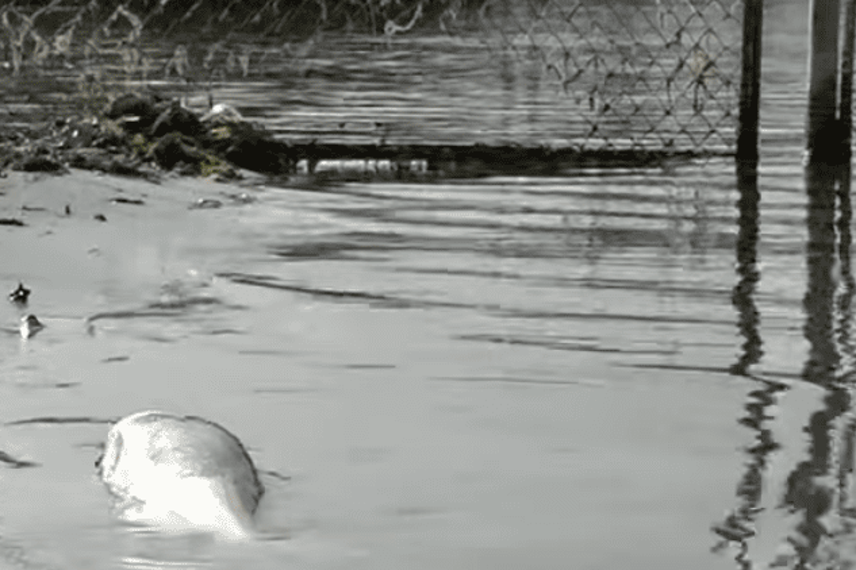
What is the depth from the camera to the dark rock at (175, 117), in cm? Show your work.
Edge pixels: (148, 130), (205, 128)
Actual span parallel to the image plane ≈ 36.0 cm
Apparent span = √((205 - 148)² + (130 - 128)²) = 57 px
Focal length ≈ 2310 px
Distance from the camera = focal length · actual span / apparent span = 2310 · 36.0 / 57 = 1458.9 cm
